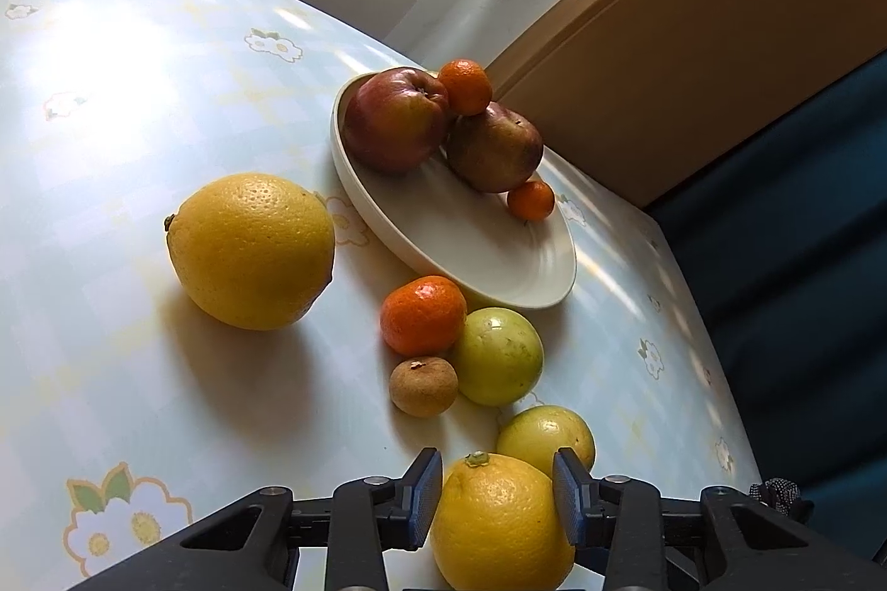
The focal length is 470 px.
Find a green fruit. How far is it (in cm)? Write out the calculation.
Position in the image: (498, 355)
Opposite edges: (476, 402), (519, 314)
Apparent size = sqrt((519 - 476)^2 + (402 - 314)^2) = 98 px
Actual size ≈ 4.7 cm
Depth = focal length * actual size / apparent size = 470 * 4.7 / 98 = 22.5 cm
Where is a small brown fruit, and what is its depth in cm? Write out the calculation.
Position in the image: (421, 384)
Opposite edges: (389, 387), (457, 387)
Apparent size = 457 - 389 = 68 px
Actual size ≈ 2.9 cm
Depth = focal length * actual size / apparent size = 470 * 2.9 / 68 = 20.0 cm
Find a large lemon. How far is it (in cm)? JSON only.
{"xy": [250, 242], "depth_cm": 12.8}
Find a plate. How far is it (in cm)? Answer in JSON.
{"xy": [459, 233], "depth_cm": 28.7}
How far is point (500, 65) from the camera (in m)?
0.48
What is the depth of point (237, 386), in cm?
15.3
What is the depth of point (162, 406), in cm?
12.9
